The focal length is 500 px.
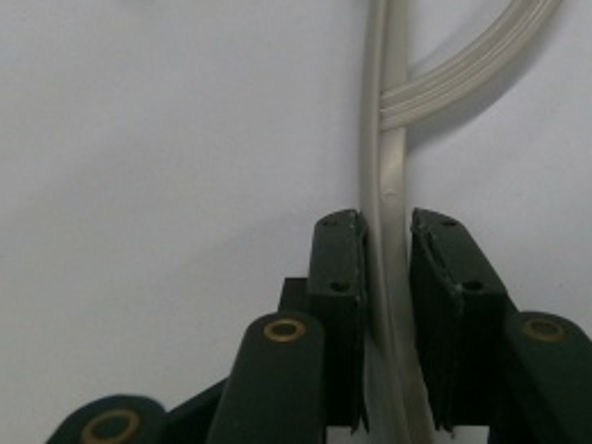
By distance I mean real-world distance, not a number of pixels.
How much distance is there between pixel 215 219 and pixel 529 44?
82 mm

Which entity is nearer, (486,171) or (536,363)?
(536,363)

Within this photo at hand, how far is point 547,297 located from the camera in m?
0.104

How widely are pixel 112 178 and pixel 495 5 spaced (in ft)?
0.322

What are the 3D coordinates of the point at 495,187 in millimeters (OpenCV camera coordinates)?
(46, -8, 111)

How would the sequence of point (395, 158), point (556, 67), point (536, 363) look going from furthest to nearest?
point (556, 67), point (395, 158), point (536, 363)

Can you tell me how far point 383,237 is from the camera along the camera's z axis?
0.094m

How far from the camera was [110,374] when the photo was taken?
0.109 meters

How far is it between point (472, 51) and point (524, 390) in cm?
7.2

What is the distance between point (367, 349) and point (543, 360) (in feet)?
0.116

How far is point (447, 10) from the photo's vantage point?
0.367ft

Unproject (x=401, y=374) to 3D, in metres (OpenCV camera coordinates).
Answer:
(0.019, 0.027, 0.087)

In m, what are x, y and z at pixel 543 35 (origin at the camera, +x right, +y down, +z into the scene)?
(0.058, -0.044, 0.112)

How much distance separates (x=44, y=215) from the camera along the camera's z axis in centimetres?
12.0

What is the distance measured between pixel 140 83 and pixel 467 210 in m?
0.086

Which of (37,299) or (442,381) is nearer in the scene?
(442,381)

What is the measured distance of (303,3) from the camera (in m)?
0.128

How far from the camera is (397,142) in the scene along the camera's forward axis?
0.322 ft

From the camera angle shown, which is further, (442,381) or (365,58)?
(365,58)

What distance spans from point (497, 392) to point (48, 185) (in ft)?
0.351

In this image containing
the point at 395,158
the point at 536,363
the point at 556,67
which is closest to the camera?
the point at 536,363

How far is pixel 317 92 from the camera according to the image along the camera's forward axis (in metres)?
0.121

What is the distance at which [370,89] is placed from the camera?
10.4 cm
